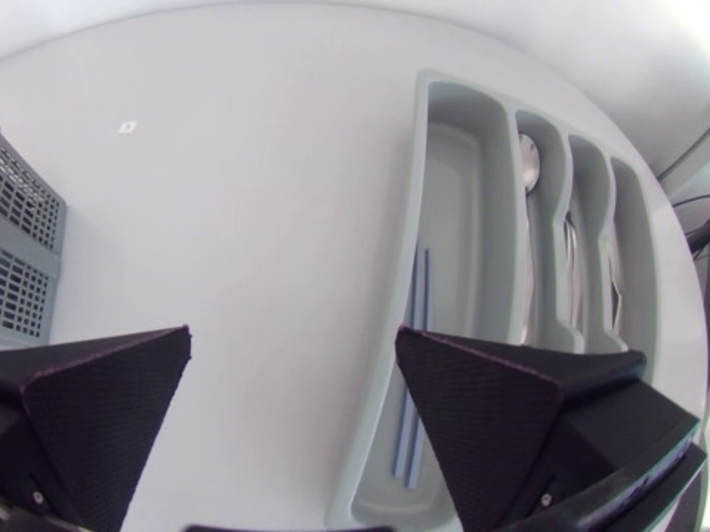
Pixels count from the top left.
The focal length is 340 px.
I'd like the distance from the camera to the spot at x=80, y=120. In centimetres, please.
=> 26.1
Hey, which is nearer the camera, the spot at x=154, y=55 or the spot at x=153, y=251?
=> spot at x=153, y=251
The spot at x=45, y=46 and the spot at x=153, y=251: distance (centimetres)?
=> 56.2
How far away from the viewer does the spot at x=225, y=188 sit (centimetres)?
=> 25.5
how far away is the spot at x=299, y=237 from the spot at x=80, y=120
In centimetres, please.
=> 30.2
How far into the scene is the spot at x=299, y=237, counting from the camera (centimetres)?
=> 25.0
Is it the case that the spot at x=157, y=379 is closer to the camera than the spot at x=45, y=46?
=> Yes
What's the straight distance from the spot at x=154, y=55 over to the spot at x=225, y=188 (centimetres)?
=> 25.3
